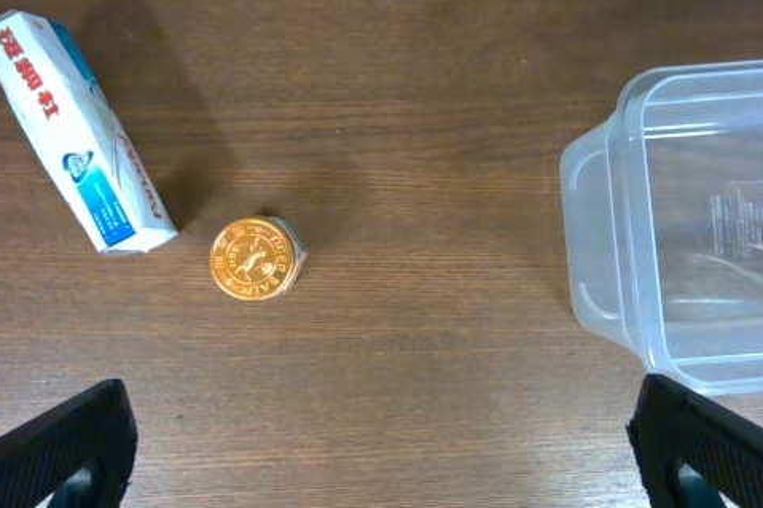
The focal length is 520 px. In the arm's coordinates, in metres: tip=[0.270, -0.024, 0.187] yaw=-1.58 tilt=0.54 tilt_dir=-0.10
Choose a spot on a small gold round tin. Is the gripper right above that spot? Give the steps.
Small gold round tin: pixel (257, 252)
Where the gripper would land: (369, 310)
Gap right in the image ≈ -0.052 m
Gap up in the image ≈ 0.032 m
Image right, in the arm's axes = (cos(yaw), sin(yaw)) = (cos(-1.58), sin(-1.58)) = (-0.009, -1.000)
Image up, in the arm's axes = (-sin(yaw), cos(yaw)) = (1.000, -0.009)
Move = gap right × image right + gap up × image up = -0.052 × (-0.009, -1.000) + 0.032 × (1.000, -0.009) = (0.032, 0.052) m
Target = tip + move = (0.270, -0.024) + (0.032, 0.052) = (0.302, 0.028) m
Distance to move = √(0.032² + 0.052²) = 0.061 m
Lined up (within 0.02 m)? 0.061 ≥ 0.02, so no
